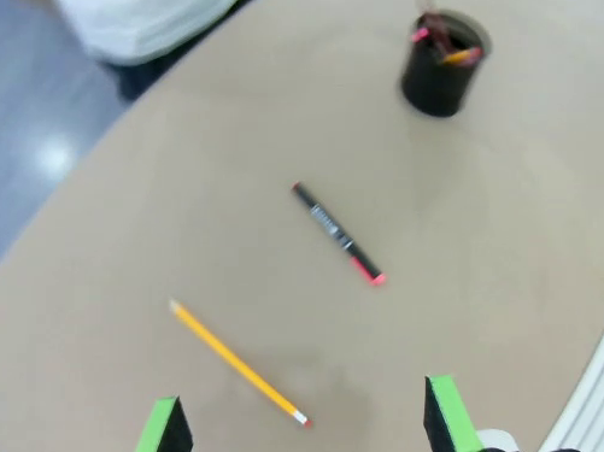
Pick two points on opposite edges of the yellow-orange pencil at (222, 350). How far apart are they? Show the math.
True span ≈ 18.1 cm
Edges: (170, 304), (308, 426)
Span in pixels = √((308 − 170)² + (426 − 304)²) = 184 px
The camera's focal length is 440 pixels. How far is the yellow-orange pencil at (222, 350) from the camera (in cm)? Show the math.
Depth = focal length × true span ÷ span in pixels = 440 × 18.1 ÷ 184 = 43.3 cm
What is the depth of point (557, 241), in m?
0.43
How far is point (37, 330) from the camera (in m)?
0.42
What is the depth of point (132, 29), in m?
0.59
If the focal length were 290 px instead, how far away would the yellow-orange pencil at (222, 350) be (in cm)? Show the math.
Depth = focal length × true span ÷ span in pixels = 290 × 18.1 ÷ 184 = 28.5 cm
